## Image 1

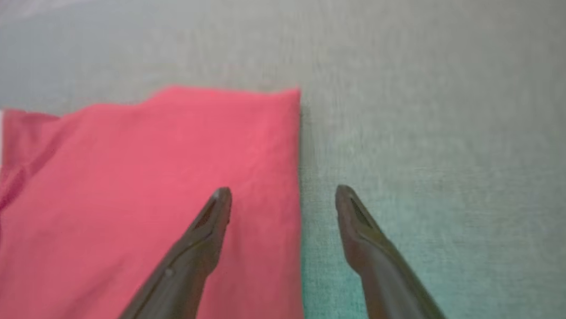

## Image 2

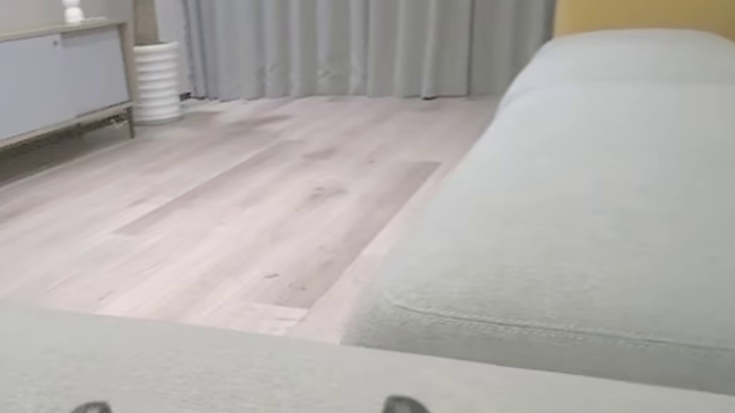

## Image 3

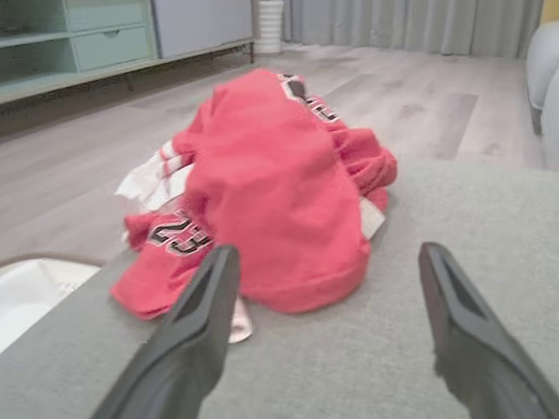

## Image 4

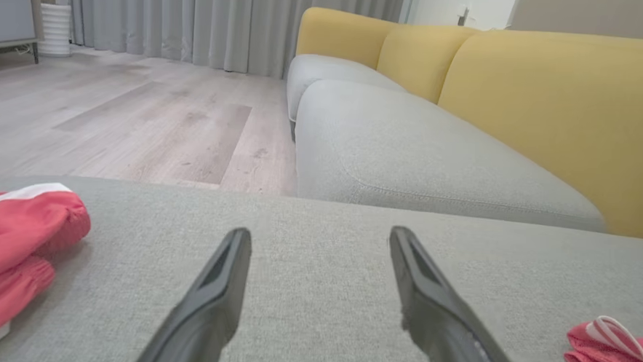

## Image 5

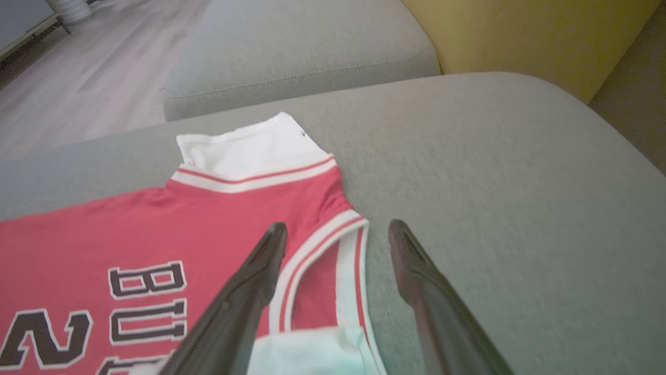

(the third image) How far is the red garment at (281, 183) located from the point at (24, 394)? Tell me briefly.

They're about 0.174 metres apart.

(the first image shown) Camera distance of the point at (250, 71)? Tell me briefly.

The point at (250, 71) sits about 0.184 metres away.

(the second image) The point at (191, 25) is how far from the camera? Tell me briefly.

It's about 4.082 metres away.

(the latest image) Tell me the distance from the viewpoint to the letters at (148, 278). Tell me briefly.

About 0.200 metres.

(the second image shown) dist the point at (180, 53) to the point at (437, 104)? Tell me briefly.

~1.553 metres

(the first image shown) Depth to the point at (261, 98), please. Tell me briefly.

0.153 metres, roughly.

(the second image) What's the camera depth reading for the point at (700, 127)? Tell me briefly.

Close to 1.019 metres.

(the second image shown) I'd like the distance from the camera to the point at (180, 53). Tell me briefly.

The camera is 4.042 metres from the point at (180, 53).

